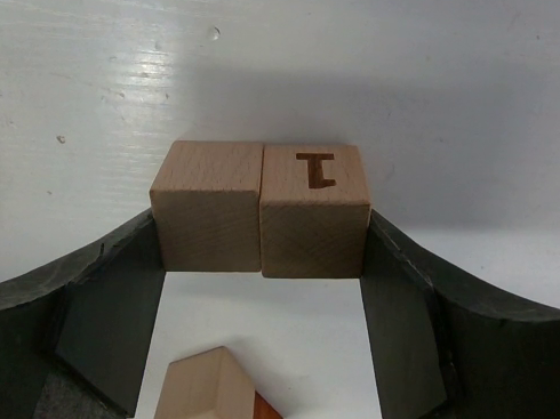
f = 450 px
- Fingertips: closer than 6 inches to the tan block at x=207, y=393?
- Yes.
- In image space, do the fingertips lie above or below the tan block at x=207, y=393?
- Above.
